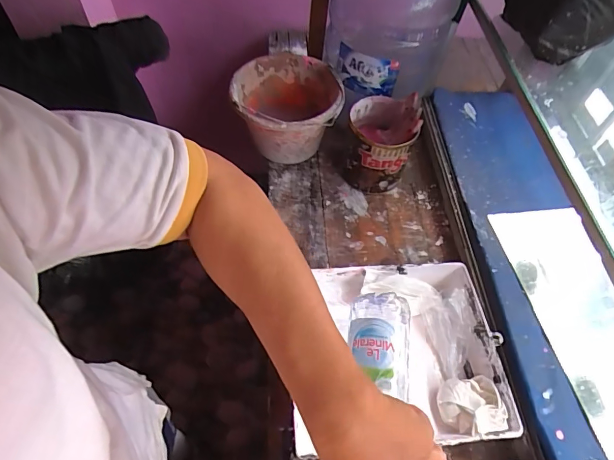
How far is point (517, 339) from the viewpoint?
0.68 m

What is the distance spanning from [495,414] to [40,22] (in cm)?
135.1

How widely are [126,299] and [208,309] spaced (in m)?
0.28

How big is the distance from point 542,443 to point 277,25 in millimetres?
1346

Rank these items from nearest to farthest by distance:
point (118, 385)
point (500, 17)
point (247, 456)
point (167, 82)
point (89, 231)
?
point (89, 231)
point (118, 385)
point (500, 17)
point (247, 456)
point (167, 82)

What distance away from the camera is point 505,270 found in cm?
76.6

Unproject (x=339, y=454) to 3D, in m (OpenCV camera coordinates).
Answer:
(0.024, 0.161, 0.291)

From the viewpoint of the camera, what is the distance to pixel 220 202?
33.4cm

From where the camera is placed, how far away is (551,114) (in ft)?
2.02

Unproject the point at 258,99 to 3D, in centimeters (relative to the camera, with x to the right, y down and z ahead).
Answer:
(-11.9, -32.4, 98.3)

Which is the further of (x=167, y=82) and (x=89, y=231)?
(x=167, y=82)

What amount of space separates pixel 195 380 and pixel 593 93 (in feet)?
5.77

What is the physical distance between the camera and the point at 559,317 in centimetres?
101.4

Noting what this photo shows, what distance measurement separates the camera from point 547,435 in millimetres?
594

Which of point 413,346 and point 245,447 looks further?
point 245,447

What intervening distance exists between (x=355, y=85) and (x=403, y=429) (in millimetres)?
762

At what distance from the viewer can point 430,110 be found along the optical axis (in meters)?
1.05

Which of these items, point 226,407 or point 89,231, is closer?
point 89,231

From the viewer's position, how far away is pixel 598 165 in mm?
560

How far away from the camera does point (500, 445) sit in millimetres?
624

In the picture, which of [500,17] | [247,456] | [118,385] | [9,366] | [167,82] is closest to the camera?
[9,366]

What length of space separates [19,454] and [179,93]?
4.531ft

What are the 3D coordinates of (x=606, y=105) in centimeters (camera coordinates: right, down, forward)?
(112.3, -46.9, 145.6)
